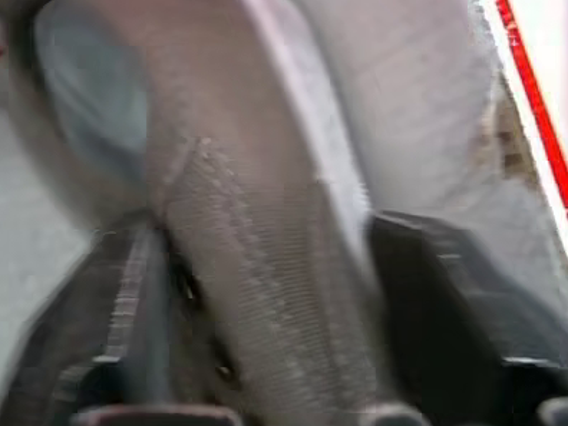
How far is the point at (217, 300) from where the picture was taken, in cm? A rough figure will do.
Roughly 9 centimeters.
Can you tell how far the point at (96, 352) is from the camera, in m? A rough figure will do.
Depth: 0.06 meters.
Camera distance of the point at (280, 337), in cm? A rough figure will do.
Roughly 8 centimeters.
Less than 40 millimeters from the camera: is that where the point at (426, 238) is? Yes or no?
No
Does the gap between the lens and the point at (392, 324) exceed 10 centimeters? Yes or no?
No
